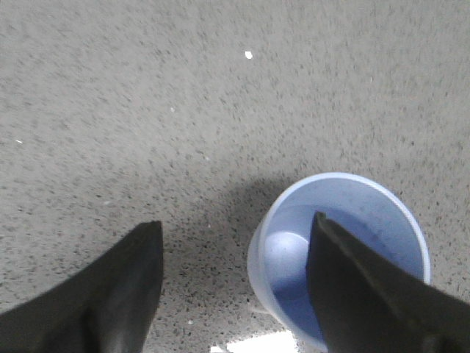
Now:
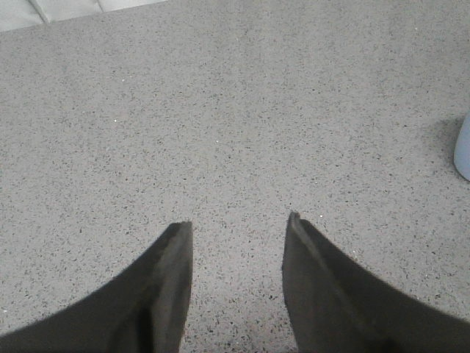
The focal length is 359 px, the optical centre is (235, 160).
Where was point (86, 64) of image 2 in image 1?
out of view
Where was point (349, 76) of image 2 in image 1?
[352, 51]
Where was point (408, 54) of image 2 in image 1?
[431, 28]
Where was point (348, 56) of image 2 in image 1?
[354, 16]
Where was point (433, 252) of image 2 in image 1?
hidden
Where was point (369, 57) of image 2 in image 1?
[380, 23]
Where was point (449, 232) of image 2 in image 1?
hidden
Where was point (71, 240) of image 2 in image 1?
out of view
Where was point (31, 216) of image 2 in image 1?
out of view
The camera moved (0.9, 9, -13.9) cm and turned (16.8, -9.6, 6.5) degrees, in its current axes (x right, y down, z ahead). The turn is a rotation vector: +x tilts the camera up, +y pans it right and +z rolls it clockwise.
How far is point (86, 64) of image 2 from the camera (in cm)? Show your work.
Match in image 1: out of view, so can't triangulate
Depth by eye: about 52.3 cm
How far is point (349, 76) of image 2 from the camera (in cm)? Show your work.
Match in image 1: (352, 51)
Lens distortion: small
Corrected for the turn = (352, 51) rotated by (-16.8, 9.6, -6.5) degrees = (407, 140)
Disparity in y = 140 - 76 = 64 px
Pixels from centre = 140 - 160 = -20 px
Depth = (focal length * move down - pixels from centre * move ahead) / disparity = (359 * 9 - (-20) * (-13.9)) / 64 = (3231 - 278) / 64 = 2953 / 64 = 46.1 cm
